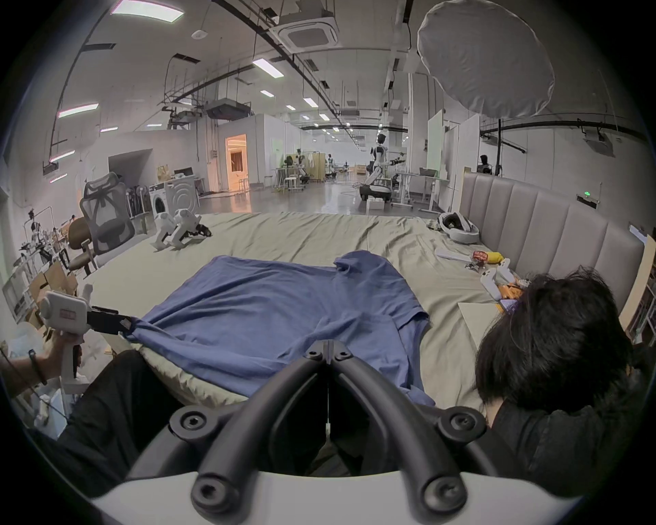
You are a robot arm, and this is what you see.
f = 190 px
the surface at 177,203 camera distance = 213.8 centimetres
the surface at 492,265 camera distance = 59.4 centimetres
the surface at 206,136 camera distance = 544.8 centimetres
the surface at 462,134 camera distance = 222.8 centimetres
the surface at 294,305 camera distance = 43.4 centimetres
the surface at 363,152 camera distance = 637.3 centimetres
